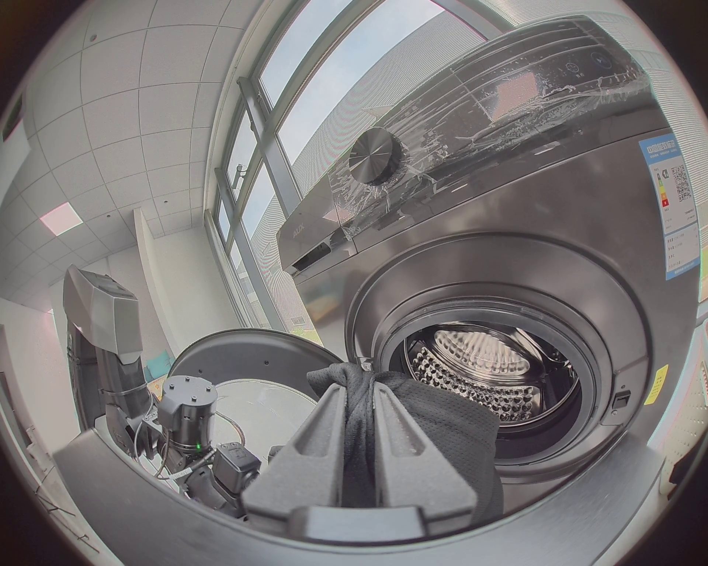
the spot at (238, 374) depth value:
278 mm.
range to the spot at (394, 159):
159 mm.
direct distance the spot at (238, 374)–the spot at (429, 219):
362 mm.
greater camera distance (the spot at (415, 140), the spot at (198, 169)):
The spot at (198, 169).
